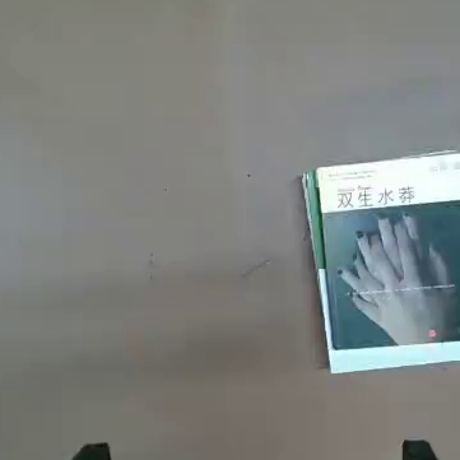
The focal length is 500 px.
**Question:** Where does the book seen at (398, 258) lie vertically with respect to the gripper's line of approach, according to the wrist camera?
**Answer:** Estimate: 2.3 cm up.

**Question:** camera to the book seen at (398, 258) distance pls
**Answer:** It's roughly 55.6 cm from the lens.

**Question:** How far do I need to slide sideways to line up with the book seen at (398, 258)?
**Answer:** That's 13.1 cm to the right.

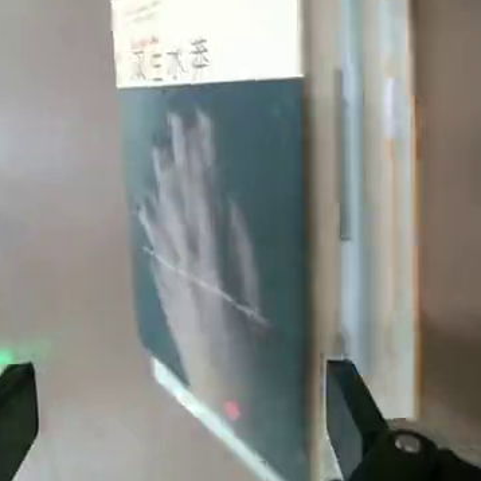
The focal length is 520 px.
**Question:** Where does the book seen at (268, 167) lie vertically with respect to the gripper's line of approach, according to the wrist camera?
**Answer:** Estimate: 5.6 cm up.

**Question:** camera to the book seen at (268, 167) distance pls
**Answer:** It's roughly 19.1 cm from the lens.

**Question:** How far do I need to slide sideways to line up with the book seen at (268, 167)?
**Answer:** That's 2.8 cm to the right.

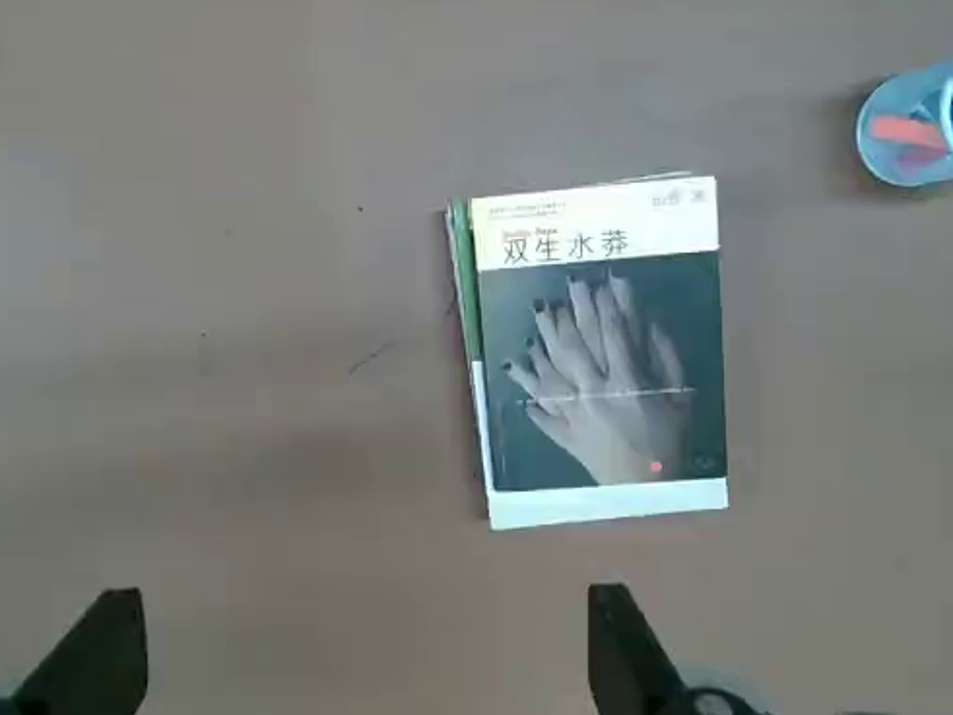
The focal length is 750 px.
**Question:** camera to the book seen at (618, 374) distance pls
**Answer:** It's roughly 52.6 cm from the lens.

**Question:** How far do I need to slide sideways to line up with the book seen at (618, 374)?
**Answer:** That's 15.0 cm to the right.

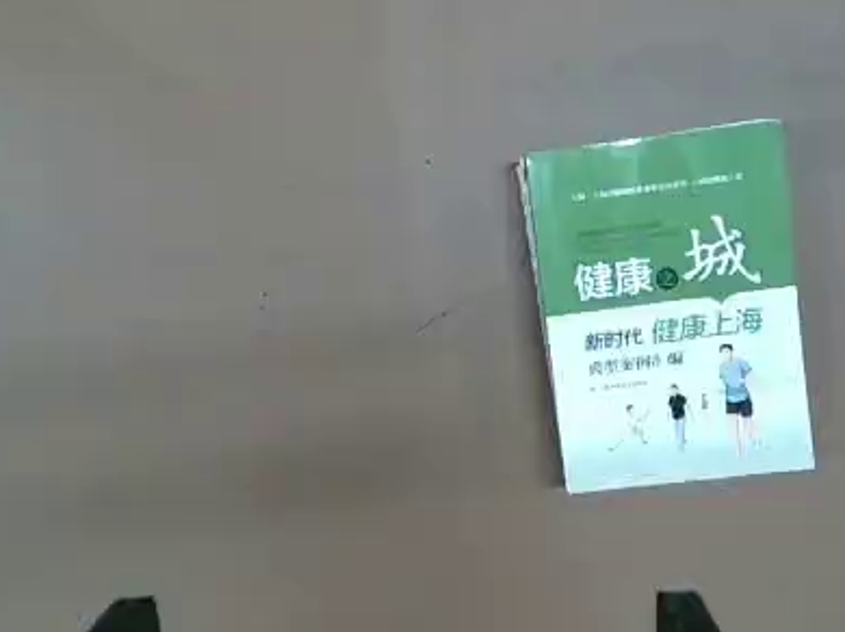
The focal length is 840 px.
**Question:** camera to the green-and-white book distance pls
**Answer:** It's roughly 57.5 cm from the lens.

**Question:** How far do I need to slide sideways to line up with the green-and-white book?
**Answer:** That's 15.0 cm to the right.

